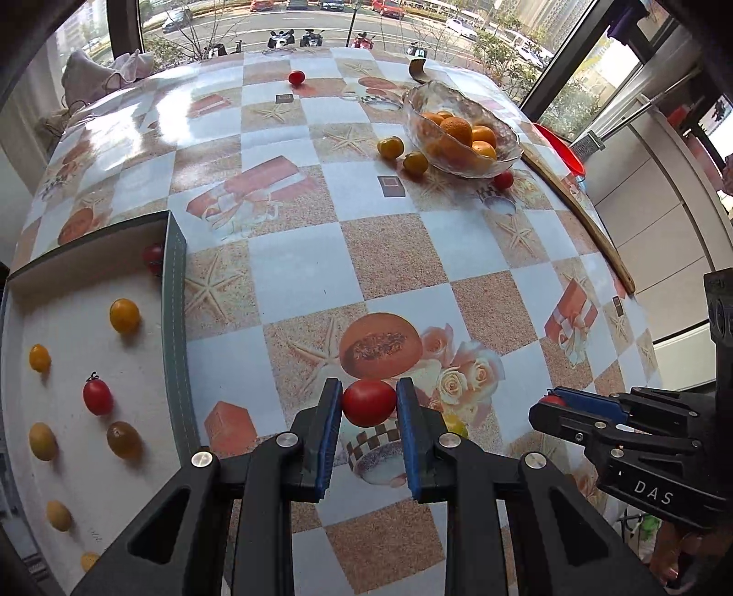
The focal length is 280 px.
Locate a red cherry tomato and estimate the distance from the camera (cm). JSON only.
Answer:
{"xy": [369, 404], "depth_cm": 11.2}

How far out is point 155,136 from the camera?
193 mm

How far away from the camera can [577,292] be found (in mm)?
238

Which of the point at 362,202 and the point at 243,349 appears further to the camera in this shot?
the point at 362,202

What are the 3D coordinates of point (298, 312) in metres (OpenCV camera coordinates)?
(-0.044, 0.000, 0.171)

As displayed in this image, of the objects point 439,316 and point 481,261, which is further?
point 481,261

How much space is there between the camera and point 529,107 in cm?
97.3

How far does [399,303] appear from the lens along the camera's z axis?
0.19m

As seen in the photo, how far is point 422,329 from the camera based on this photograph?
0.18m

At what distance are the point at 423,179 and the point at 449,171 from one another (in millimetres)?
27

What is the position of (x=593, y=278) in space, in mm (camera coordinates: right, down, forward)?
(263, -40, 254)

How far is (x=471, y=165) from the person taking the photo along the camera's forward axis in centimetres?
21.2

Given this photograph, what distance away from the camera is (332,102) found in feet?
0.83

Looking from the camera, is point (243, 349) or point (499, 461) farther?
point (243, 349)

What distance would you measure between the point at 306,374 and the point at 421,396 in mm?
72

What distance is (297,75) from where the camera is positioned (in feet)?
0.80

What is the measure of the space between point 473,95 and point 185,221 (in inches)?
17.85

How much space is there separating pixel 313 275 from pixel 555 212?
0.971ft
